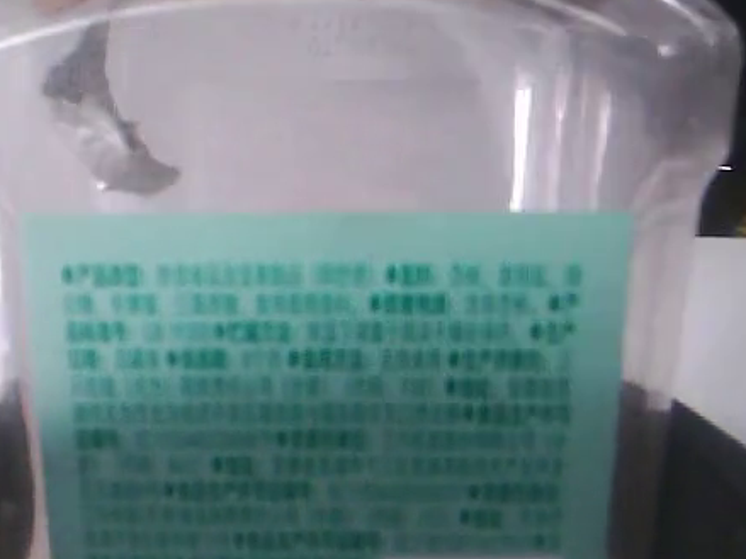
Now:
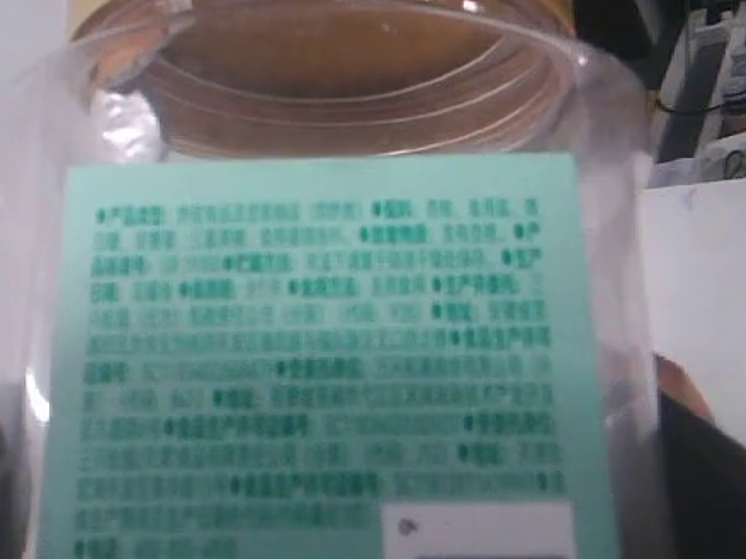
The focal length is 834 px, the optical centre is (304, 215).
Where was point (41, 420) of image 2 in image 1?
moved
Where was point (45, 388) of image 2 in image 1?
moved
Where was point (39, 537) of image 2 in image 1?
moved
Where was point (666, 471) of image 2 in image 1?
on the gripper
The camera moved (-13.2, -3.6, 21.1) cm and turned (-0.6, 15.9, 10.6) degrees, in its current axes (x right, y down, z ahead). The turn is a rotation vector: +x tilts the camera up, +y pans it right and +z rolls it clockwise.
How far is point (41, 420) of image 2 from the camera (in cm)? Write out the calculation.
Match in image 1: it moved, so can't triangulate
Depth ~ 8.6 cm
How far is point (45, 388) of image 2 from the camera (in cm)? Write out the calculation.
Match in image 1: it moved, so can't triangulate
Depth ~ 8.7 cm
